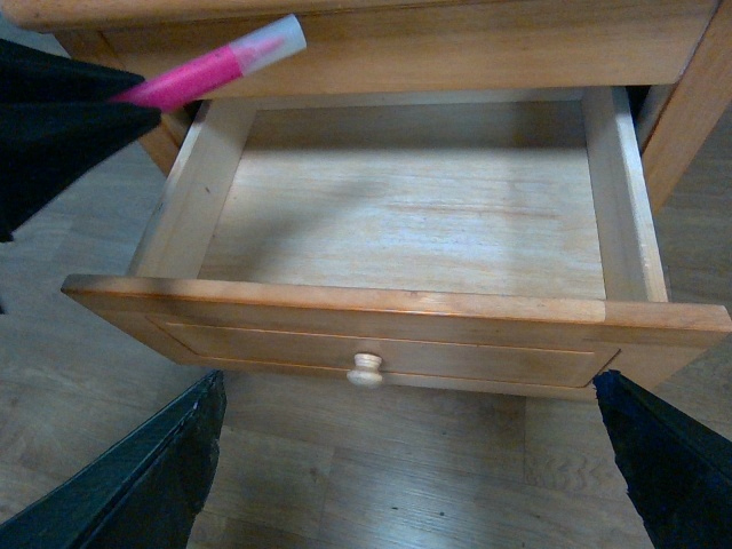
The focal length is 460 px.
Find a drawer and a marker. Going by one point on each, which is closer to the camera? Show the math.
Drawer: pixel (388, 307), depth ≈ 23.8 cm
Marker: pixel (217, 69), depth ≈ 19.9 cm
Depths: 19.9 < 23.8
Closer: marker
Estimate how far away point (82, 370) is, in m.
0.721
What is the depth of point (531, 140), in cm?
41.4
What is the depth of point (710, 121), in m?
0.299
